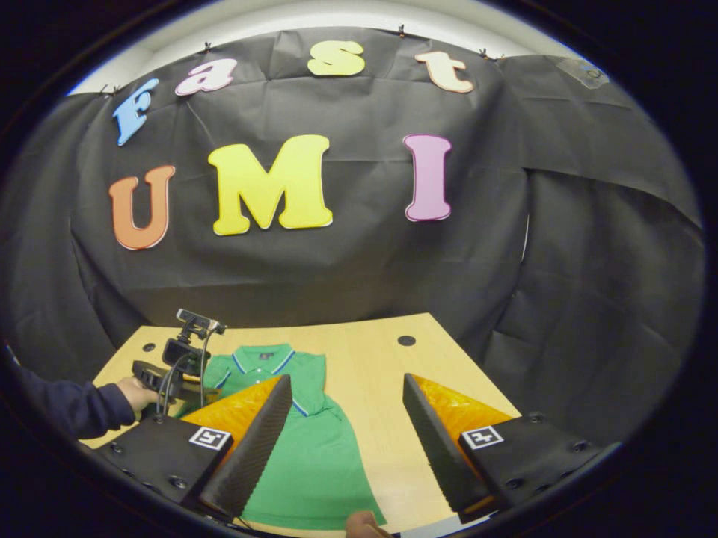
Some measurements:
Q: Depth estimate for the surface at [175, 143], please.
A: 20 inches
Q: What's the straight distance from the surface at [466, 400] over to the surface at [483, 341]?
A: 41 inches
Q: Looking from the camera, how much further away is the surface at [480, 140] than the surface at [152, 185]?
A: 6 inches
